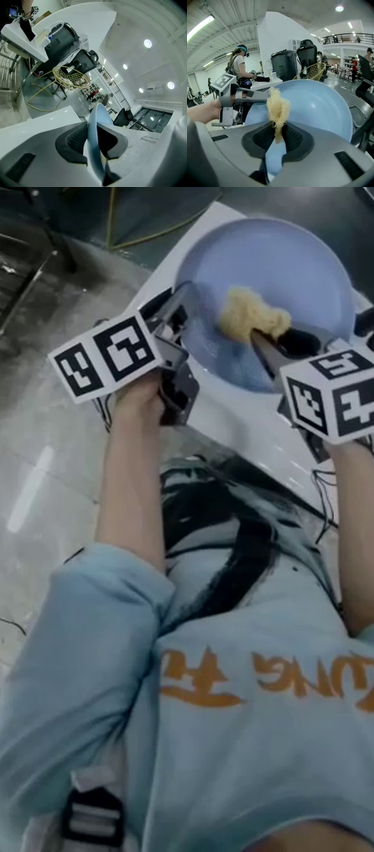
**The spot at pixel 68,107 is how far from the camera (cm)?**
33

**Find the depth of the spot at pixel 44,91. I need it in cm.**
74

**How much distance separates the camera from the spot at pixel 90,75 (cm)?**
604

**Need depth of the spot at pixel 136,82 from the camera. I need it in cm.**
494

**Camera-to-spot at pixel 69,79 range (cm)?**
87

